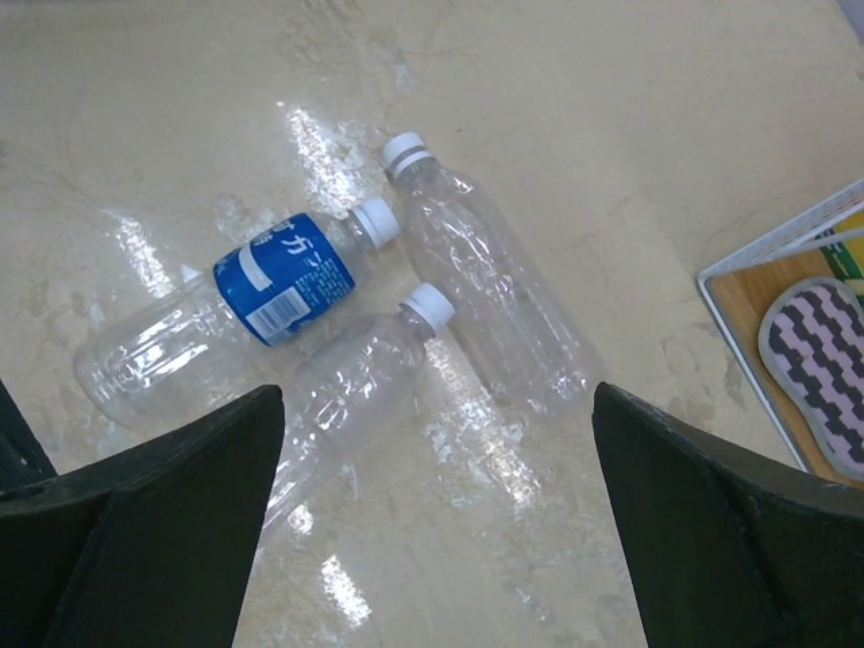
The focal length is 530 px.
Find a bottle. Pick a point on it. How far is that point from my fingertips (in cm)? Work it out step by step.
Where the fingertips would meet: at (437, 396), depth ≈ 14.9 cm
Bottle: at (193, 351), depth ≈ 31.7 cm
Ahead = object depth - fingertip depth = 31.7 - 14.9 = 16.8 cm
Right of the fingertips ≈ -14.8 cm
Down from the fingertips ≈ -0.6 cm
Straight-line distance = sqrt(ahead^2 + right^2 + down^2) = sqrt(16.8^2 + (-14.8)^2 + (-0.6)^2) = 22.4 cm
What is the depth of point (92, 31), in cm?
37.4
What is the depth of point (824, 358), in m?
0.38
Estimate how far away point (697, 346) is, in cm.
40.5
